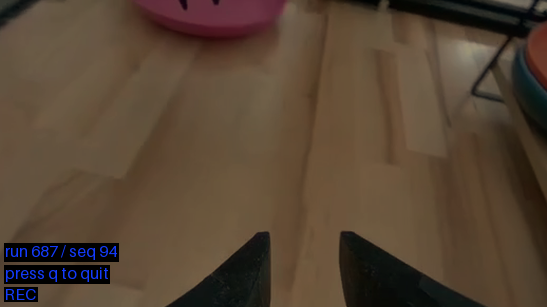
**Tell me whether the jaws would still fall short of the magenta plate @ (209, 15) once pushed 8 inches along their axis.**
Yes

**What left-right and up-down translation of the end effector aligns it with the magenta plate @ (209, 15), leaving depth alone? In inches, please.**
3.7 to the left, 4.1 up

